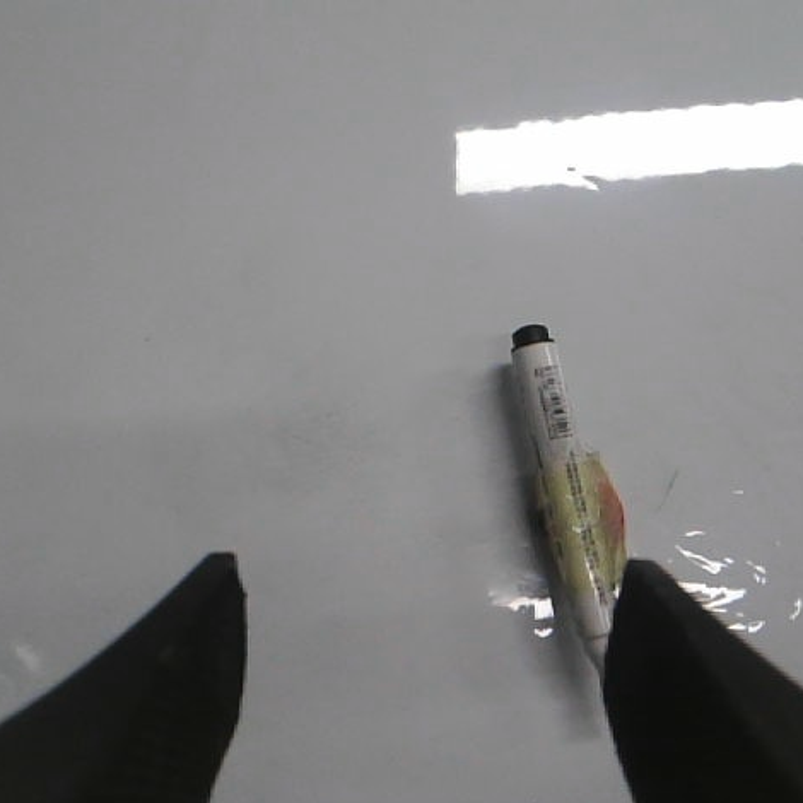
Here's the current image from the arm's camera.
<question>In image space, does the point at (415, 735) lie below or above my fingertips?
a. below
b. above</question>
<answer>a</answer>
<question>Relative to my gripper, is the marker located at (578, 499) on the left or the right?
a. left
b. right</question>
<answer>b</answer>
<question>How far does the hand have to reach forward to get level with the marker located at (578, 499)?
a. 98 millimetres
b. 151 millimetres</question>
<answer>b</answer>
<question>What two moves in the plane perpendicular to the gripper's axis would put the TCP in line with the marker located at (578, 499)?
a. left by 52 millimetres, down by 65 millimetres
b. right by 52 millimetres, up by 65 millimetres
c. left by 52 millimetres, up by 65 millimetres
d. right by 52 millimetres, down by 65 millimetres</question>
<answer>d</answer>
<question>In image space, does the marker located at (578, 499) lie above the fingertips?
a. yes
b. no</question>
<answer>a</answer>
